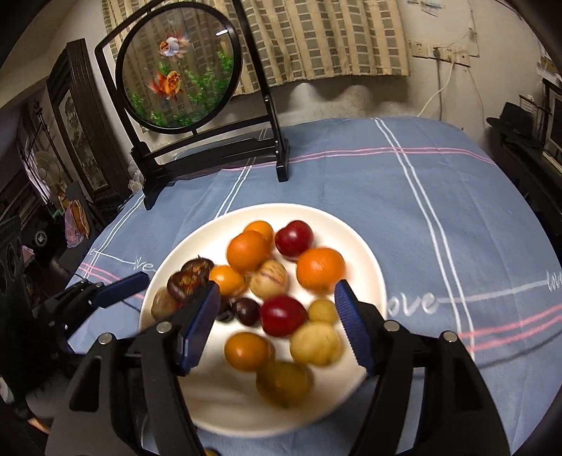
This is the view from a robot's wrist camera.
### What distance is pixel column 140, row 154 from the camera at (m)? No need to be exact. Answer in JSON.
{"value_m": 0.43}

### What distance is pixel column 229, row 230 from the camera at (m)? No need to be exact. Answer in JSON.
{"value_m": 0.28}

### What distance is pixel column 310, row 162 from the camera at (m)? No need to be exact. Answer in JSON.
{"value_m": 0.39}

### What distance is pixel column 141, row 193 from the camera at (m)? No need to be exact. Answer in JSON.
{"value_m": 0.51}

